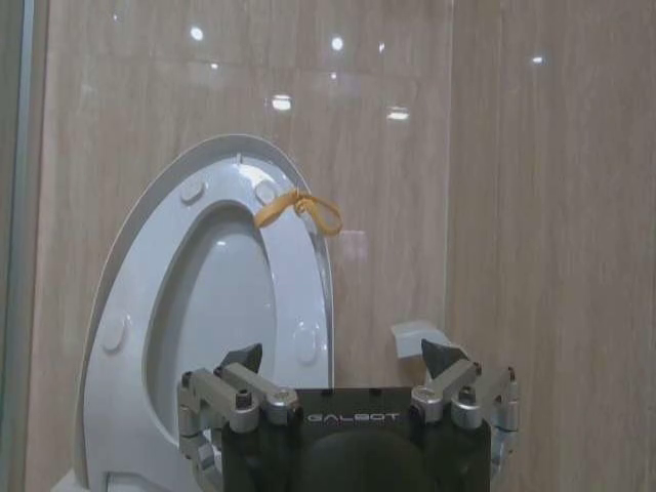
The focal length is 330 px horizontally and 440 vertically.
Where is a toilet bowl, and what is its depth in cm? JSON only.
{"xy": [199, 284], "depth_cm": 57.9}
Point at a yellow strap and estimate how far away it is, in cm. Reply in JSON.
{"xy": [303, 202], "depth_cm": 54.9}
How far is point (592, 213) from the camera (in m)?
0.304
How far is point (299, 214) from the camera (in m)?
0.556
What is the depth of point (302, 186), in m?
0.576
